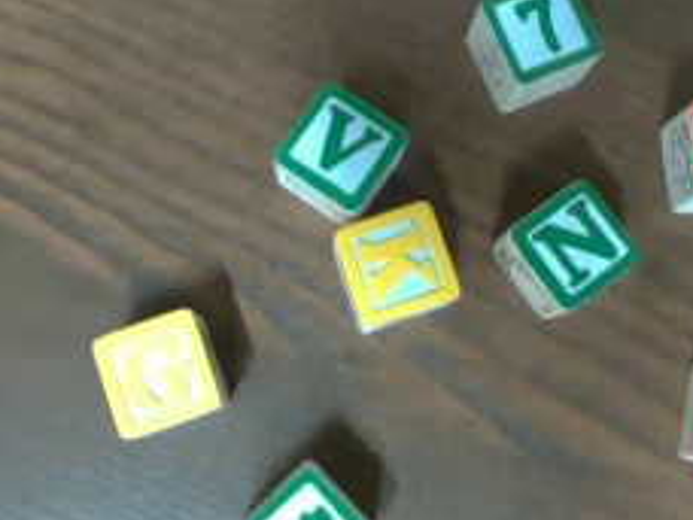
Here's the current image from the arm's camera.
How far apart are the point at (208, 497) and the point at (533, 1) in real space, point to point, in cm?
approx 18.2 cm
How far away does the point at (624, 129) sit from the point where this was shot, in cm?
That's 32.7 cm.
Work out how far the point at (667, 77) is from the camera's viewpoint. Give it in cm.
33.0 cm.
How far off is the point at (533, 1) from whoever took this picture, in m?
0.301 m or so.
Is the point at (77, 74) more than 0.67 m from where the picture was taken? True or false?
false
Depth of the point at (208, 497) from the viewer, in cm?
30.7 cm or so.
